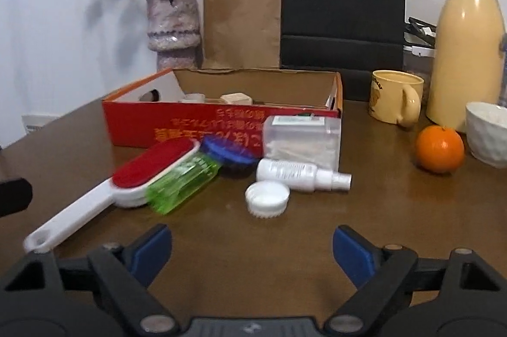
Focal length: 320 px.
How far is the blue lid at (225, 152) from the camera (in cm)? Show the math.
Real span ≈ 5.9 cm
Edge pixels: (201, 140), (250, 165)
Span in the image = √((250 − 201)² + (165 − 140)²) = 55 px
Depth = focal length × real span / span in the image = 320 × 5.9 / 55 = 34.3 cm
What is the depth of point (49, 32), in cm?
94.3
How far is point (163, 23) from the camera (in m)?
0.68
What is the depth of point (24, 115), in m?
1.18
